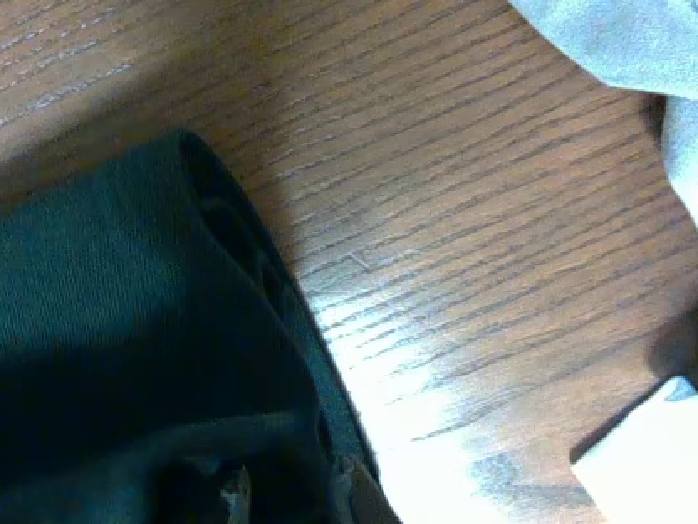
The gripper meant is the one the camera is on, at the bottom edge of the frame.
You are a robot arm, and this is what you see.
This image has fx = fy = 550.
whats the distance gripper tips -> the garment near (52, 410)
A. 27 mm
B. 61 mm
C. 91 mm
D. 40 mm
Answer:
C
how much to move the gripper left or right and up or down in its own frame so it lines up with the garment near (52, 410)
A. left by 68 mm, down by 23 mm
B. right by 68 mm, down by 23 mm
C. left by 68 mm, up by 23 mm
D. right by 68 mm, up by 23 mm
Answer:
A
